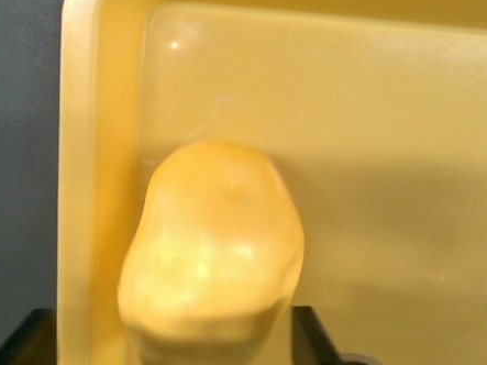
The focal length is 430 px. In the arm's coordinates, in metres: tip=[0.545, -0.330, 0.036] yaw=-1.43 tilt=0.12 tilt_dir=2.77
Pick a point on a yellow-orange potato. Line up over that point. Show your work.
Yellow-orange potato: at (214, 239)
Where the gripper would land: (174, 337)
Error right in the image ≈ 0.016 m
Error up in the image ≈ 0.042 m
Image right, in the arm's axes = (cos(yaw), sin(yaw)) = (cos(-1.43), sin(-1.43)) = (0.140, -0.990)
Image up, in the arm's axes = (-sin(yaw), cos(yaw)) = (0.990, 0.140)
Move = error right × image right + error up × image up = 0.016 × (0.140, -0.990) + 0.042 × (0.990, 0.140) = (0.044, -0.010) m
Goal = tip + move = (0.545, -0.330) + (0.044, -0.010) = (0.589, -0.340) m
Length of the move = √(0.044² + (-0.010)²) = 0.045 m
Lined up before the move (within 0.02 m)? 0.045 ≥ 0.02, so no
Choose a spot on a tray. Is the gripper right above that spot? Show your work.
Tray: at (418, 106)
Where the gripper would land: (174, 337)
Error right in the image ≈ 0.101 m
Error up in the image ≈ 0.086 m
Image right, in the arm's axes = (cos(yaw), sin(yaw)) = (cos(-1.43), sin(-1.43)) = (0.140, -0.990)
Image up, in the arm's axes = (-sin(yaw), cos(yaw)) = (0.990, 0.140)
Move = error right × image right + error up × image up = 0.101 × (0.140, -0.990) + 0.086 × (0.990, 0.140) = (0.099, -0.088) m
Goal = tip + move = (0.545, -0.330) + (0.099, -0.088) = (0.644, -0.418) m
Length of the move = √(0.099² + (-0.088)²) = 0.132 m
Lined up (within 0.02 m)? 0.132 ≥ 0.02, so no
